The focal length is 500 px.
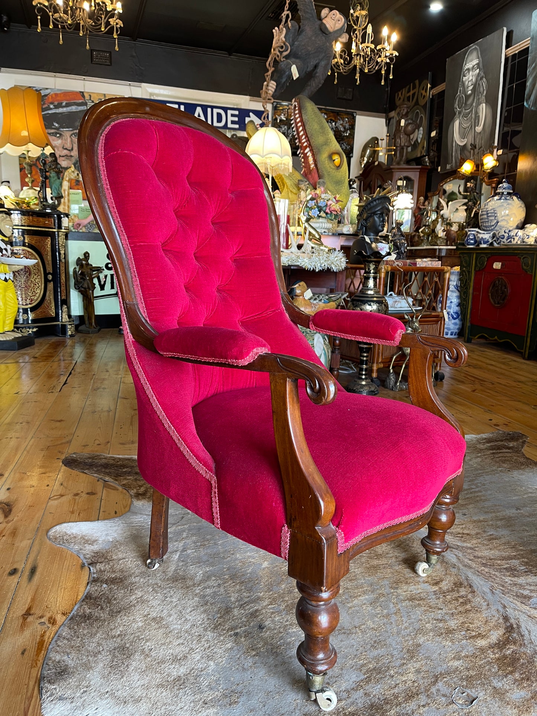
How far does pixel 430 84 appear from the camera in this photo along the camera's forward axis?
22.5ft

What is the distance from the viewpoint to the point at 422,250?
6000 mm

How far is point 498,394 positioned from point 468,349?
66.1 inches

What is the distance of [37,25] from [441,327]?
6715 mm

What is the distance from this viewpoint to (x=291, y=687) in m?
0.96

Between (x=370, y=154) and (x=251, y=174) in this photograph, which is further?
(x=370, y=154)

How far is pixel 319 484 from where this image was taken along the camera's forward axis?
32.0 inches

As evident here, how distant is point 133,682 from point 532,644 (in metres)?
0.84

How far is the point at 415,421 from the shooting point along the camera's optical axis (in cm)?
105

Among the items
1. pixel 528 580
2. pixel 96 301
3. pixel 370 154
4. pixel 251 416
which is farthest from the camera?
pixel 370 154

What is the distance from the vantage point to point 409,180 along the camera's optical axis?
6.91m

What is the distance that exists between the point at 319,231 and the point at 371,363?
39.5 inches

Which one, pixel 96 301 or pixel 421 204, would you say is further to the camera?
pixel 421 204

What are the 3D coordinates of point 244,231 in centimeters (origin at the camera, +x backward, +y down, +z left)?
(-142, -36, 7)

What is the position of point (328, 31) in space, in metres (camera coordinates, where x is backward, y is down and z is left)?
(-4.40, -2.86, -0.52)

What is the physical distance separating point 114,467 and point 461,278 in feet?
14.1

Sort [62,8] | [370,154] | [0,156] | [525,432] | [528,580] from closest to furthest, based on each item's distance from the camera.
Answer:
[528,580], [525,432], [62,8], [0,156], [370,154]

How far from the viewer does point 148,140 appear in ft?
3.82

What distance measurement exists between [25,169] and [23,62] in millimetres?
1415

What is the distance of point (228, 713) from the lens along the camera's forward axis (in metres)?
0.90

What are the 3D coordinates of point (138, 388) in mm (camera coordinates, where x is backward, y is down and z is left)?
(-1104, 66, 287)

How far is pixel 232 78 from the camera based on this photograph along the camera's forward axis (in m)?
7.40
